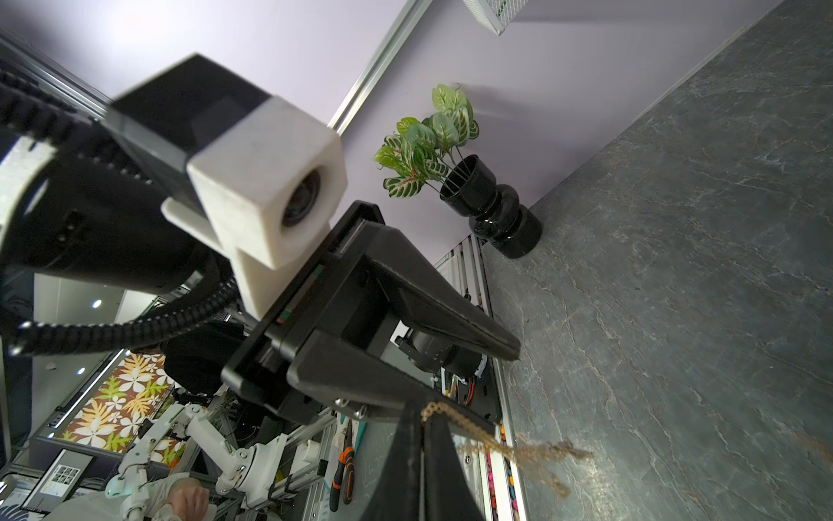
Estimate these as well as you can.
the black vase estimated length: 0.20 metres
